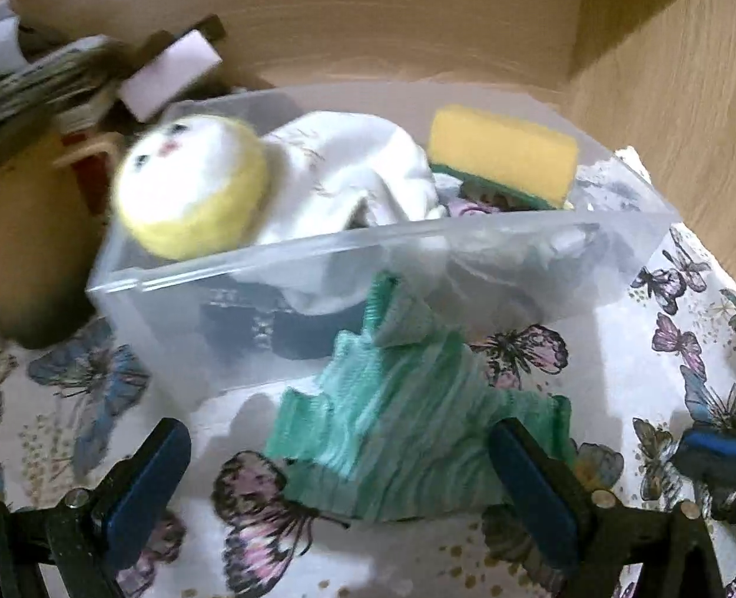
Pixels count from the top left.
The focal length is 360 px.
- the yellow sponge @ x=502, y=153 observed depth: 13.1 centimeters
- the yellow sponge @ x=502, y=153 distance from the white cloth @ x=352, y=168: 6.1 centimeters
- the white cloth @ x=352, y=168 distance from viewpoint: 12.6 centimeters
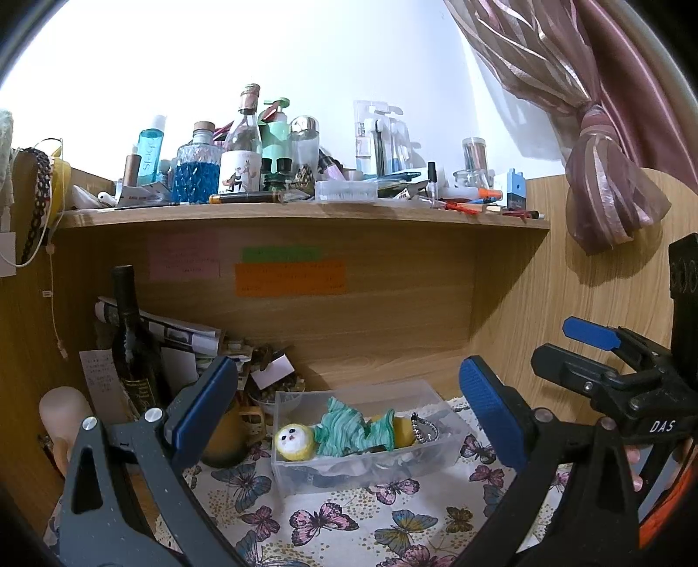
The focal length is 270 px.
- the dark wine bottle @ x=133, y=349 observed depth: 23.1 centimeters
- point x=438, y=467 distance from the dark wine bottle @ x=133, y=349: 42.7 centimeters
- point x=368, y=414 distance from viewpoint: 44.1 centimeters
